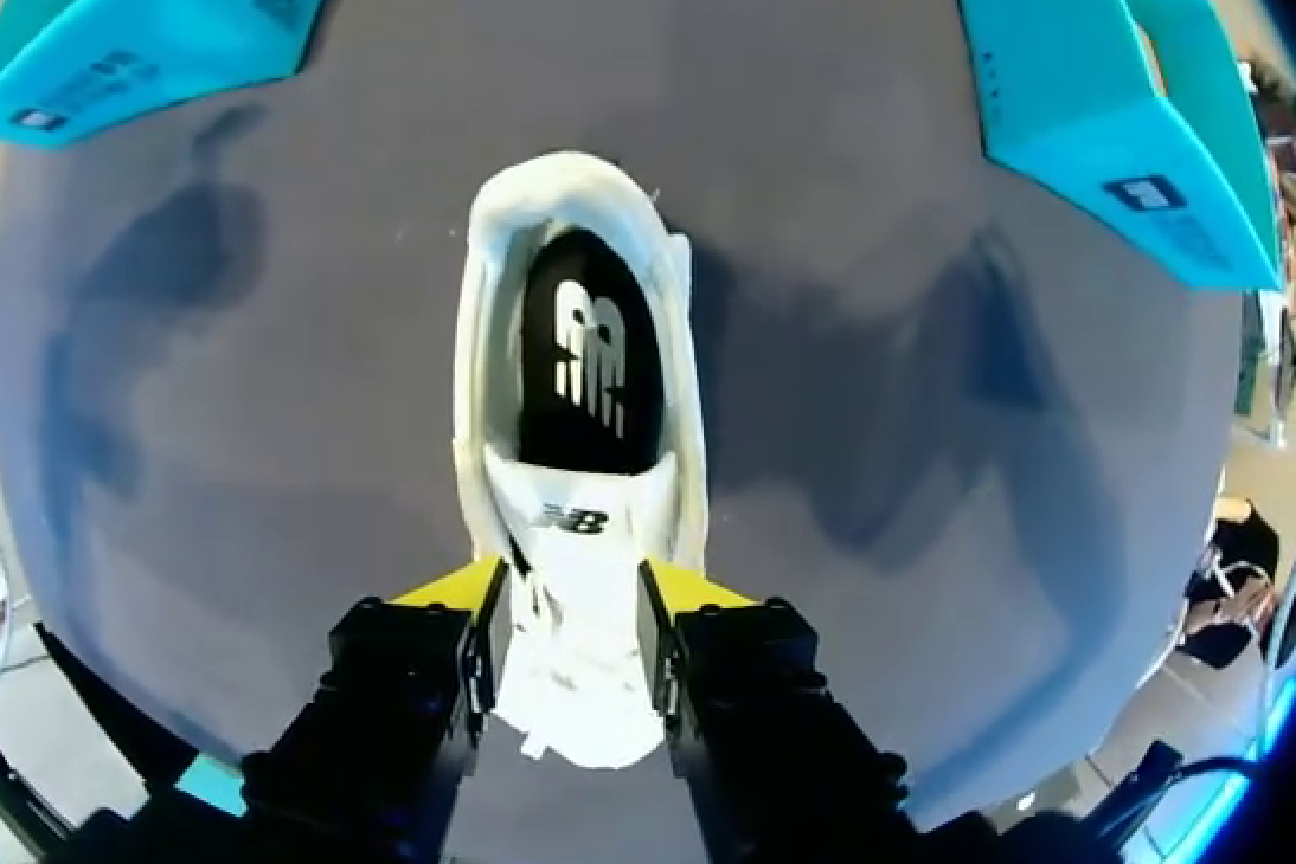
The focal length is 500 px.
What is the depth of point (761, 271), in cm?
22.1
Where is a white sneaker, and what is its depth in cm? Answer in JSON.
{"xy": [576, 391], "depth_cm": 19.6}
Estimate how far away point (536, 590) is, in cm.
13.8
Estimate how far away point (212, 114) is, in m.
0.228
